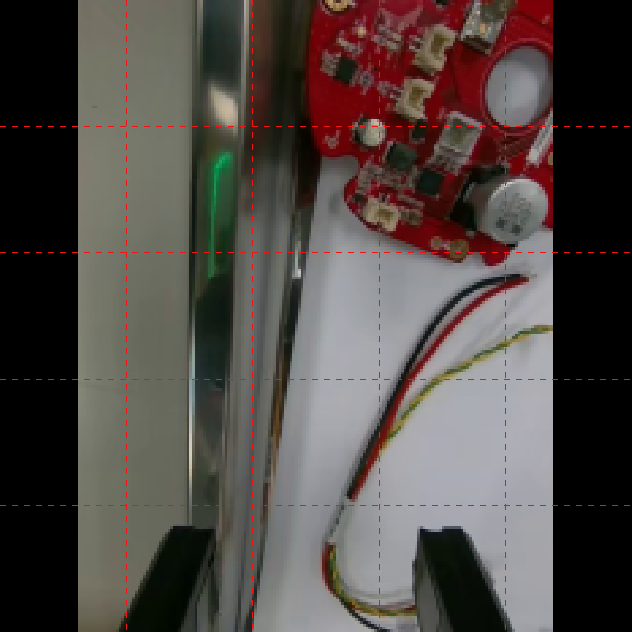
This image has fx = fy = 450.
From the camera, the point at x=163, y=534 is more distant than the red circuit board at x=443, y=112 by 7.3 cm.
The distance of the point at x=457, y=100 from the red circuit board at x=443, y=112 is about 0.4 cm.
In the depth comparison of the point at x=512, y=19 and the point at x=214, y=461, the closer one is the point at x=512, y=19.
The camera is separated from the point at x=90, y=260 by 14.3 cm.
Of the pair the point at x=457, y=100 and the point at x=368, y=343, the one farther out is the point at x=368, y=343.
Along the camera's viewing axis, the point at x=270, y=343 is 13.7 cm out.
